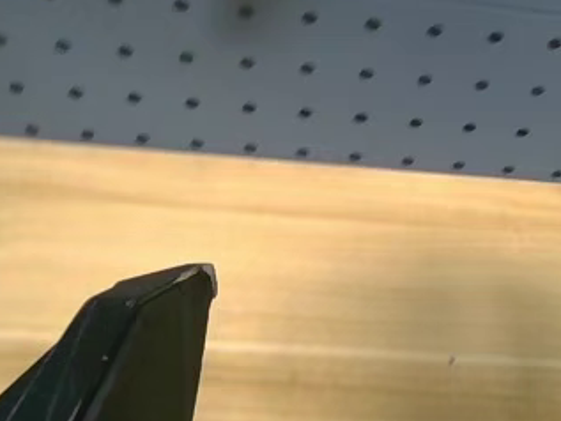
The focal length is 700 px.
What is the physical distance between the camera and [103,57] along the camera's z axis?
313mm

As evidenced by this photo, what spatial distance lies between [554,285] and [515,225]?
36 mm

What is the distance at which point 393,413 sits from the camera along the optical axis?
257mm

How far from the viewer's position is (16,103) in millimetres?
337

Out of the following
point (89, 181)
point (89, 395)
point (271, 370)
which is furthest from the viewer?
point (89, 181)

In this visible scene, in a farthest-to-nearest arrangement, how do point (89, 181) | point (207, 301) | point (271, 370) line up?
point (89, 181) → point (271, 370) → point (207, 301)

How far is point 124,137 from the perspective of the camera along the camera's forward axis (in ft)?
1.125

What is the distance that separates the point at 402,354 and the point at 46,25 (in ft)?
0.647

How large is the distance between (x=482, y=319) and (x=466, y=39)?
0.115 meters

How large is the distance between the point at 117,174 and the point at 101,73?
0.047 meters

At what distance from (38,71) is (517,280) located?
0.228 meters

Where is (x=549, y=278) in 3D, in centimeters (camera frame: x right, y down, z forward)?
(11.9, 3.0, 29.6)

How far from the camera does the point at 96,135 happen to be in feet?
1.129

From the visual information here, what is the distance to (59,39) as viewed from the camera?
311 millimetres

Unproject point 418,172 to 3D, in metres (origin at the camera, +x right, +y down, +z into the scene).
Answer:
(0.067, -0.018, 0.336)

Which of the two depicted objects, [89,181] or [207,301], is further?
[89,181]

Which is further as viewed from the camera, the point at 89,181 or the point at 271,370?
the point at 89,181

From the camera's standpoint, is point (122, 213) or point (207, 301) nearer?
point (207, 301)

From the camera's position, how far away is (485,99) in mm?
299

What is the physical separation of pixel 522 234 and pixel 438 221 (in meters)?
0.040

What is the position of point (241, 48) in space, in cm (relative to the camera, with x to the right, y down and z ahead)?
(-1.5, -6.7, 29.8)

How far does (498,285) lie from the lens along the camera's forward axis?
0.294m

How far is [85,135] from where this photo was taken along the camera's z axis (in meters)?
0.346
